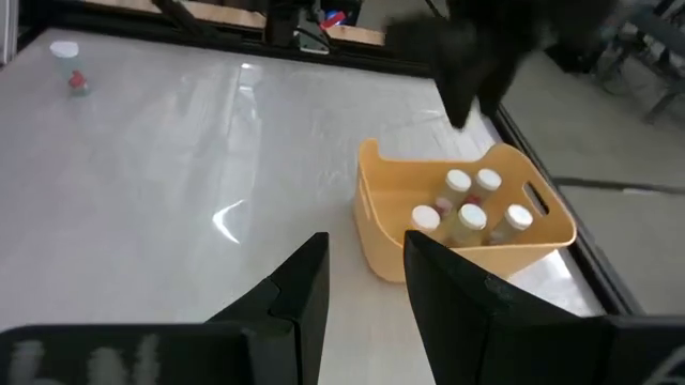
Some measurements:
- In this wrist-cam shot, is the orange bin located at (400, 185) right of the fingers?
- yes
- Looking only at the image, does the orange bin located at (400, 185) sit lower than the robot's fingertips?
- no
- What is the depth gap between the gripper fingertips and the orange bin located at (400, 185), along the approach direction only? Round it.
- 29 cm
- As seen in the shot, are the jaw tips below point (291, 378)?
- no
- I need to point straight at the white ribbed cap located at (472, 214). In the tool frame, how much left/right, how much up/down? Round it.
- 12 cm to the right / 8 cm down
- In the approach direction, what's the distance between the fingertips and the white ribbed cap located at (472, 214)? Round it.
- 21 cm
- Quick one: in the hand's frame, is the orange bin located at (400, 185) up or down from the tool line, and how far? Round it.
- 8 cm down
